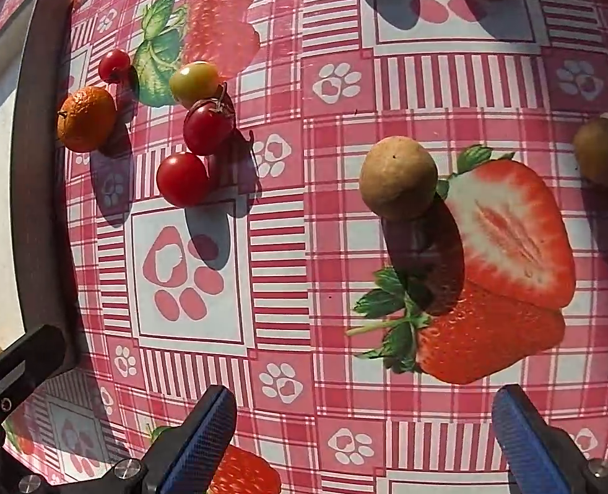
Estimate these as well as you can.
Where along the depth axis is the surface at 61,417, counting from the camera? Round it. That's 22 cm.
If I'm looking through this camera, how far away is the surface at 365,283? Round it. It's roughly 14 cm from the lens.
I'd like the distance from the camera to the surface at 392,138. Round it. 12 cm or so.
please estimate depth for the surface at 360,225
Round it. Its depth is about 14 cm.
